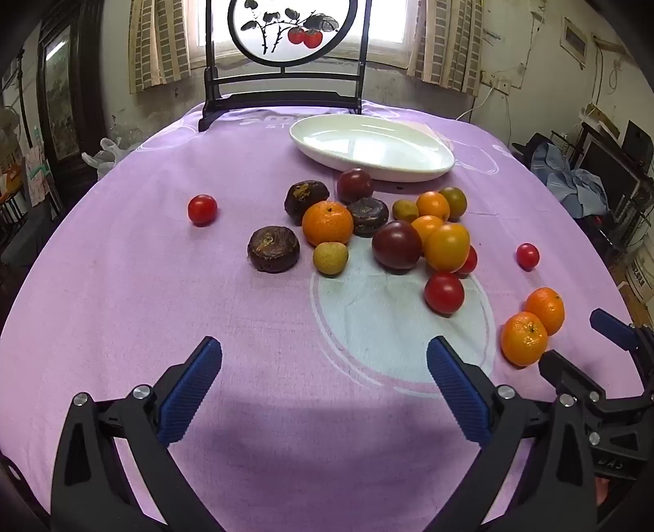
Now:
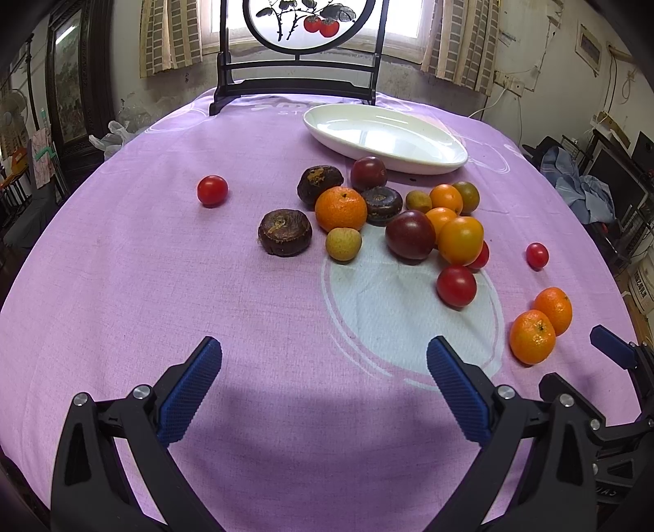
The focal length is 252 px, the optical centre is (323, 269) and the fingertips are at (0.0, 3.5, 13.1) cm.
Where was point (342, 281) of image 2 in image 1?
[330, 295]
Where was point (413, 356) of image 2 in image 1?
[402, 365]
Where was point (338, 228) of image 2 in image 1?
[324, 242]
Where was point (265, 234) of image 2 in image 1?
[254, 252]
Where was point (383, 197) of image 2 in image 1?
[369, 209]
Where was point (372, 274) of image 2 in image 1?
[360, 286]
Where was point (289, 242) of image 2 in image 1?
[277, 258]
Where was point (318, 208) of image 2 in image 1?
[305, 224]
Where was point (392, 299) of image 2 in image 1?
[380, 310]
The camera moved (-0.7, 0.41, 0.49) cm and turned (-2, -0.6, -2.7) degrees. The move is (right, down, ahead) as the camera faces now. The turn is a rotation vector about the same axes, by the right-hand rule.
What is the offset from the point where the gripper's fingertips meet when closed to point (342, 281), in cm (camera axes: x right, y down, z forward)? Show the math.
Match in image 1: (330, 295)
Lens distortion: small
Without the rotation = (330, 295) rotated by (2, 0.6, 2.7) degrees = (332, 287)
Parallax in x = 332 − 342 = -10 px
Pixels from centre = 332 − 323 = 9 px
Depth = (focal length × move right − pixels from centre × move ahead) ÷ parallax = (252 × (-0.7) − 9 × 0.49) ÷ (-10) = (-176.4 − 4.41) ÷ (-10) = -180.81 ÷ (-10) = 18.1 cm
Right of the camera = (x − centre x) × depth ÷ focal length = (342 − 323) × 18.1 ÷ 252 = 1.4 cm
Down from the camera = (y − centre y) × depth ÷ focal length = (281 − 269) × 18.1 ÷ 252 = 0.9 cm
Offset = (right, down, depth) − fingertips = (1.4, 0.9, 18.1) − (0.0, 3.5, 13.1) = (1.4, -2.6, 5.0) cm
Would closing now pinch that exact spot? no
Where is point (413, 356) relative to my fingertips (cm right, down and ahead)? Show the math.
Match in image 1: (402, 365)
Lens distortion: too large to triangulate
Depth ≈ 14.8 cm
Right of the camera ≈ 5.8 cm
Down from the camera ≈ 5.6 cm
Offset = (right, down, depth) − fingertips = (5.8, 5.6, 14.8) − (0.0, 3.5, 13.1) = (5.8, 2.1, 1.7) cm
Would closing now pinch that exact spot? no
